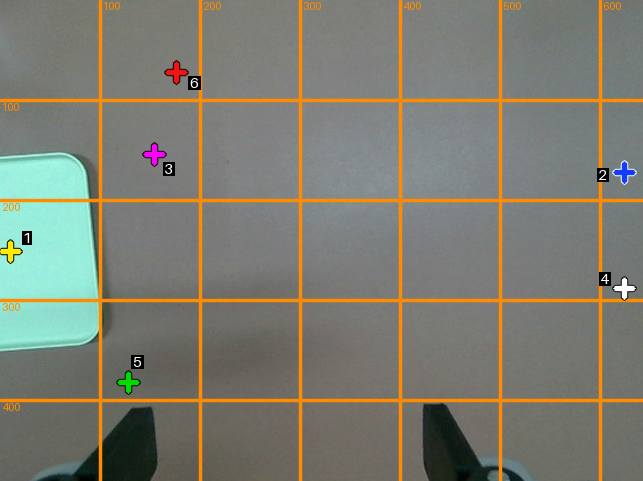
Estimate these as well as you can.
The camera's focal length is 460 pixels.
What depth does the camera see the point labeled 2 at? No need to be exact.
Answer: 63 cm
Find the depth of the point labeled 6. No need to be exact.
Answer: 62 cm
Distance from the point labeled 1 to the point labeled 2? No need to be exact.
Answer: 86 cm
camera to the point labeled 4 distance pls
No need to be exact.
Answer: 64 cm
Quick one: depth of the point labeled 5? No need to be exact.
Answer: 63 cm
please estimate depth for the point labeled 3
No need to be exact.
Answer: 62 cm
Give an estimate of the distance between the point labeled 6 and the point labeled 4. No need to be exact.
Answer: 69 cm
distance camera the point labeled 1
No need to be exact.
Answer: 62 cm
